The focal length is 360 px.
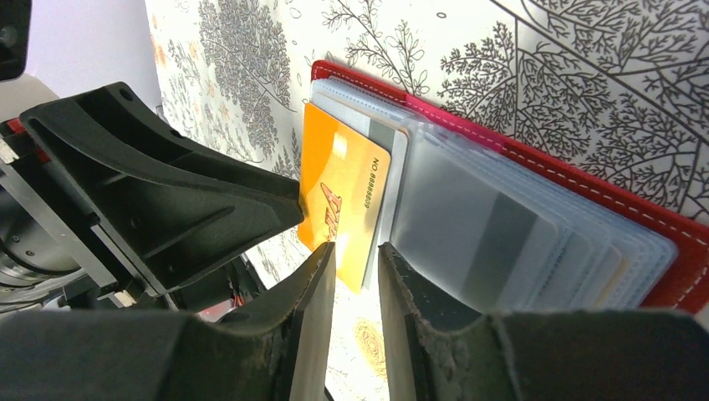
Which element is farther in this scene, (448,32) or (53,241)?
(53,241)

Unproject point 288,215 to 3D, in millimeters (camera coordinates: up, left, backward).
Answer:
(-5, 36, -189)

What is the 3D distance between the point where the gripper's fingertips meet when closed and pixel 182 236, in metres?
0.090

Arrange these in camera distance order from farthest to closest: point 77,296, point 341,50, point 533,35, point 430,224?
1. point 77,296
2. point 341,50
3. point 430,224
4. point 533,35

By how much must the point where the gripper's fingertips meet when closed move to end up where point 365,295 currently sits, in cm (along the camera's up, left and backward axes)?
(-3.3, -0.5, -5.7)

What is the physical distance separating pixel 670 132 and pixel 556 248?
35mm

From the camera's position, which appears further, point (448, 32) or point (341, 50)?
point (341, 50)

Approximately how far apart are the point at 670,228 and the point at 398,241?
0.086 m

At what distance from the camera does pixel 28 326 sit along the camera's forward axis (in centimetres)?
3.3

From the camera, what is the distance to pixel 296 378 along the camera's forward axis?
6.4 cm

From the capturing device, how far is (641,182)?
0.279 feet

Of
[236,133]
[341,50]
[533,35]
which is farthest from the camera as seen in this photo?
[236,133]

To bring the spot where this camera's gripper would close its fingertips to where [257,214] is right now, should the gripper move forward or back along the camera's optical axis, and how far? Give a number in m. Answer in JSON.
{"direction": "forward", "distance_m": 0.036}

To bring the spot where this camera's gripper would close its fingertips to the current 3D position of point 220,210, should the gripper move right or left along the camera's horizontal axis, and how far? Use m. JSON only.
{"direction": "left", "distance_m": 0.068}

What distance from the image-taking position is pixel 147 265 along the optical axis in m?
0.172

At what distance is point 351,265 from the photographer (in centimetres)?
17.7

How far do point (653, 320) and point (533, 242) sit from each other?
0.068m

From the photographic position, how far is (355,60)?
15.4 centimetres

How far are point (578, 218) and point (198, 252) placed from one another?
0.565 ft

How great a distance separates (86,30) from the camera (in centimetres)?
43.9

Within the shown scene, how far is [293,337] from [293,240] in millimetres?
207

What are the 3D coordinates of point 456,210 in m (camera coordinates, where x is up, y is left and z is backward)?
(-0.002, -0.032, -0.117)

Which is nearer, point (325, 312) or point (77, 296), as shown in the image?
point (325, 312)

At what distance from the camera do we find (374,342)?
0.706 ft

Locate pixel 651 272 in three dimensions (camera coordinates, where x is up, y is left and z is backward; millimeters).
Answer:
(-16, -67, -81)

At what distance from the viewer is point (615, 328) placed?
3.2cm

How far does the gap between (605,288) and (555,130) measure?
4.2 cm
